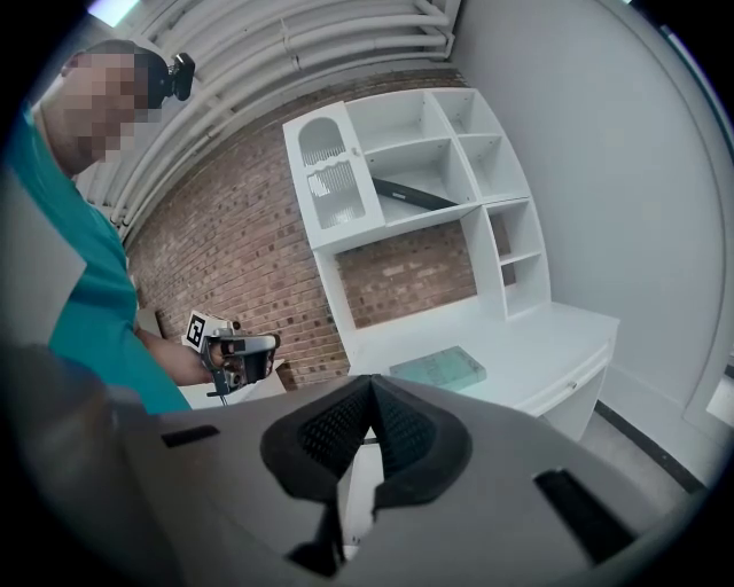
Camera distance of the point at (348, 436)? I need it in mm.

79

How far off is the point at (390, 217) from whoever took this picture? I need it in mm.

827

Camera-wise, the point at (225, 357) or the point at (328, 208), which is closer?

point at (225, 357)

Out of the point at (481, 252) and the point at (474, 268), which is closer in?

point at (481, 252)

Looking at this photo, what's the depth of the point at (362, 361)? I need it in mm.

709

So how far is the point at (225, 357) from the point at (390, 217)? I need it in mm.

843

